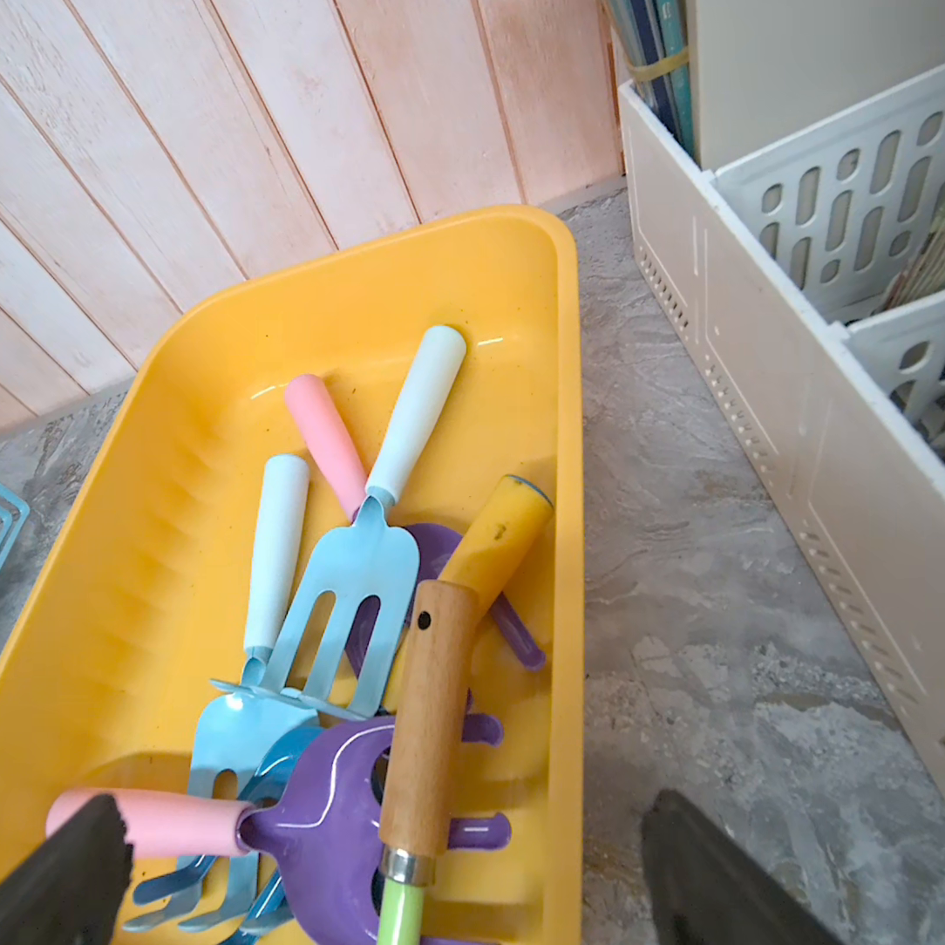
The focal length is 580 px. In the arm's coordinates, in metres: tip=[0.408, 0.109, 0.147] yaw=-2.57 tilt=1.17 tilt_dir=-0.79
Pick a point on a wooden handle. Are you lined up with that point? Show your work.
Wooden handle: at (443, 613)
Spot straight below the gripper: (570, 908)
Offset right in the picture ≈ -0.019 m
Offset up in the picture ≈ 0.078 m
Picture right, in the arm's axes = (cos(yaw), sin(yaw)) = (cos(-2.57), sin(-2.57)) = (-0.841, -0.541)
Picture up, in the arm's axes = (-sin(yaw), cos(yaw)) = (0.541, -0.841)
Move = offset right × picture right + offset up × picture up = -0.019 × (-0.841, -0.541) + 0.078 × (0.541, -0.841) = (0.058, -0.055) m
Target = tip + move = (0.408, 0.109) + (0.058, -0.055) = (0.466, 0.054) m
Length of the move = √(0.058² + (-0.055)²) = 0.080 m
Lined up (within 0.02 m)? 0.080 ≥ 0.02, so no
